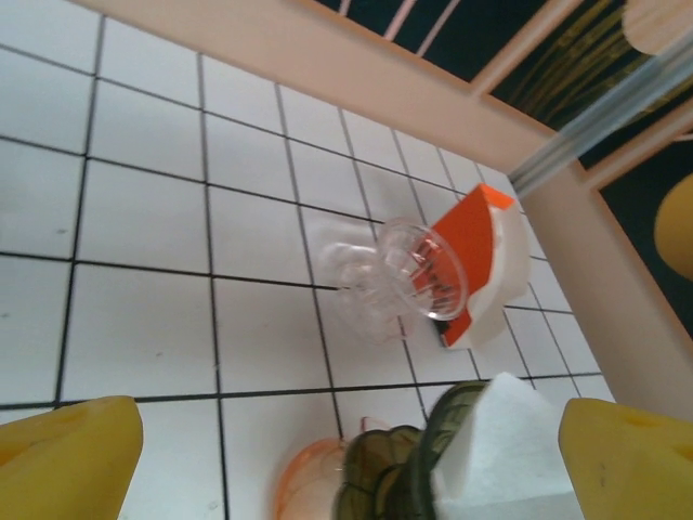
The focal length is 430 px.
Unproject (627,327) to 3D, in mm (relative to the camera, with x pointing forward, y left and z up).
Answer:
(683, -456, -105)

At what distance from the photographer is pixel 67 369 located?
267 millimetres

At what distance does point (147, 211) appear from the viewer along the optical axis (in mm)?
356

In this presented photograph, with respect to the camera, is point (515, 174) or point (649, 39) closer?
point (649, 39)

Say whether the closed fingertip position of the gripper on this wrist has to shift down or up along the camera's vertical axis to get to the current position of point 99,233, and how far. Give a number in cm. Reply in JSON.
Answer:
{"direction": "up", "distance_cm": 5.6}

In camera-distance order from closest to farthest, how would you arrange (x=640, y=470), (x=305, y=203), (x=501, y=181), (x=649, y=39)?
(x=640, y=470) → (x=305, y=203) → (x=649, y=39) → (x=501, y=181)

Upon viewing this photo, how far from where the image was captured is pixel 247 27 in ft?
1.605

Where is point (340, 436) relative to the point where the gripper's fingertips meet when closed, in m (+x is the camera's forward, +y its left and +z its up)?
(0.256, 0.005, -0.108)

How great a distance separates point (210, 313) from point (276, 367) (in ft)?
0.226

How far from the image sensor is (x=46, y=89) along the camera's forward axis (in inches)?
14.18

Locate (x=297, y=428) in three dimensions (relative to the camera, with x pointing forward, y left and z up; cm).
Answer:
(33.3, 3.7, -12.9)

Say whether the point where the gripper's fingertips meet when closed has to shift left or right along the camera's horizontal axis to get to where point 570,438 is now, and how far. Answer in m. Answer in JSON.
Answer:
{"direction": "right", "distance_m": 0.047}

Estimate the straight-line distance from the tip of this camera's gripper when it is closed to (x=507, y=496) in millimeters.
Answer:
119

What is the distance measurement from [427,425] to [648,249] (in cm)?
66.2

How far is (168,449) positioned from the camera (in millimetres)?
276

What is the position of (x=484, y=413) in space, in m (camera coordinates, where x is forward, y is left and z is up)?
(0.188, -0.062, -0.066)

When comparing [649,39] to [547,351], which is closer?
[547,351]

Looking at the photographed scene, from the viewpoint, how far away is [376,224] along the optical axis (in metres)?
0.520

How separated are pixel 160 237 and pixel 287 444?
0.193 meters

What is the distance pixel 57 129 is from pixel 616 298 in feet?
2.591

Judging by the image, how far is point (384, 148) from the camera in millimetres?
625

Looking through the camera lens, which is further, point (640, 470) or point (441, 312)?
point (441, 312)

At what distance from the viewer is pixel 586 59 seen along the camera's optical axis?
64.3 centimetres

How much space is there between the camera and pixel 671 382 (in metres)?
0.629

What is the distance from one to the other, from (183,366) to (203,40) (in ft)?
1.252

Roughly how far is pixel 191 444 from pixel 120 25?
429 millimetres

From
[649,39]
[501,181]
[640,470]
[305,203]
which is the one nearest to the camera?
[640,470]
